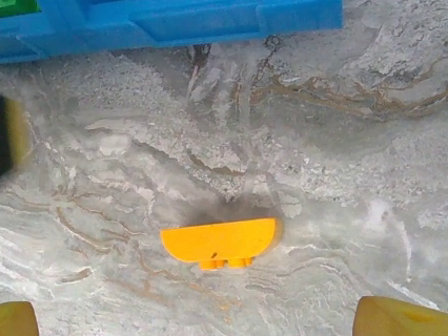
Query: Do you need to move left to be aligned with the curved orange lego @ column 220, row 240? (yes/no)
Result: No.
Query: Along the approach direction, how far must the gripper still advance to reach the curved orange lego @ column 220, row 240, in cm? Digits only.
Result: 10.8
